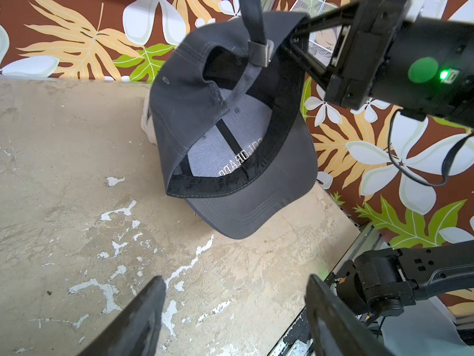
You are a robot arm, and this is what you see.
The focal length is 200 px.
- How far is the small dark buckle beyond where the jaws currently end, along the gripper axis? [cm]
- 15 cm.
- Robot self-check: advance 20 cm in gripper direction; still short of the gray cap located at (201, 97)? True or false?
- False.
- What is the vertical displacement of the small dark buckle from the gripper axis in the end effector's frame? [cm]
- Up: 10 cm.
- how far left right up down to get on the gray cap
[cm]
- Left: 4 cm, up: 6 cm.
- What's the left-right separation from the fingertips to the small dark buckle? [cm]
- Right: 2 cm.
